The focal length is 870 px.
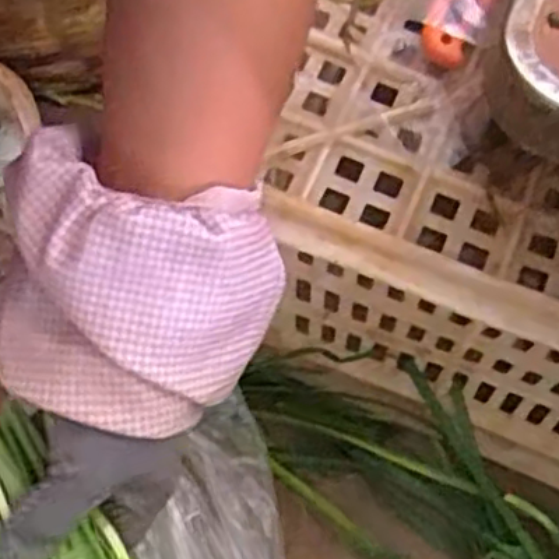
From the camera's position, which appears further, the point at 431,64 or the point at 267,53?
the point at 431,64

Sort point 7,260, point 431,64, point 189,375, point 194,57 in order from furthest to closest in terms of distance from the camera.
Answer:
point 7,260 → point 431,64 → point 189,375 → point 194,57

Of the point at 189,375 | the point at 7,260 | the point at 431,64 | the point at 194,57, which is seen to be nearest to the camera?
the point at 194,57

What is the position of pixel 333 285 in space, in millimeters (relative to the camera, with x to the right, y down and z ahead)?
(27, 3, 429)

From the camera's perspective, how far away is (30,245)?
1.098 ft

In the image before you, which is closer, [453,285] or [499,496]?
[453,285]

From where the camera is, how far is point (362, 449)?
508mm

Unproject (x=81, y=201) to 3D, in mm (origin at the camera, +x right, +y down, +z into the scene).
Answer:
(-73, -29, 325)

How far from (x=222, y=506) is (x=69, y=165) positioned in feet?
0.698

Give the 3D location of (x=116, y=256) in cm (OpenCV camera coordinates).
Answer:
(-5.9, -0.9, 32.1)

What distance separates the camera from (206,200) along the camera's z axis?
1.121 feet

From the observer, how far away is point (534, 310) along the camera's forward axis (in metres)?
0.366

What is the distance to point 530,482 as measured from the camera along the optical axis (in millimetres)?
501

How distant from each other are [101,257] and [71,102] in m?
0.317

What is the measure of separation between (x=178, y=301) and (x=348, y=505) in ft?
0.728

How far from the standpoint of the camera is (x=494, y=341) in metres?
0.408

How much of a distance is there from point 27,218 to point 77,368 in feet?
0.198

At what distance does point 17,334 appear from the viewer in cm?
35.0

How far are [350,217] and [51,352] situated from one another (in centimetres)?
13.7

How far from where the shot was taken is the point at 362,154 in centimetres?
39.6

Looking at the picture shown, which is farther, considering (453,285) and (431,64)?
(431,64)

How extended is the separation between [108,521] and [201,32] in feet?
0.700

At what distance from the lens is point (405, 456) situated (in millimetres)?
505
